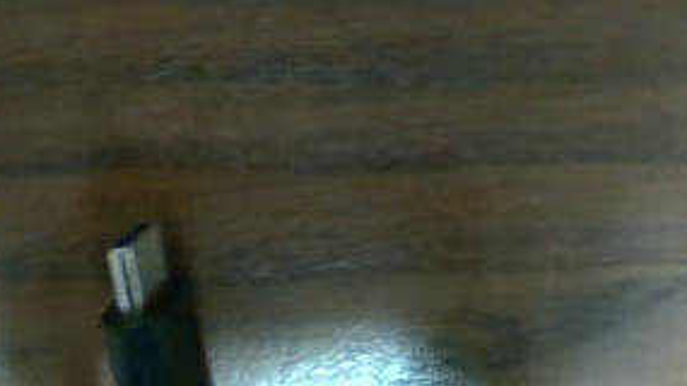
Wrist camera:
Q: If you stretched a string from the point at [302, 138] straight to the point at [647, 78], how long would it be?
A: 3.4 cm
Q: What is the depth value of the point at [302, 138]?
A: 7.8 cm
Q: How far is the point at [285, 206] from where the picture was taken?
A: 8.0 cm
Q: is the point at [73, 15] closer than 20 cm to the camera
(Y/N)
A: Y
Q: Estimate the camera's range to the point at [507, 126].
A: 8.0 cm
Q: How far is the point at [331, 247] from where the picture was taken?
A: 8.3 cm
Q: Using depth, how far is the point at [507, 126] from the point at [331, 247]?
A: 2.2 cm
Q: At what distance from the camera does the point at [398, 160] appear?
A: 8.0 cm
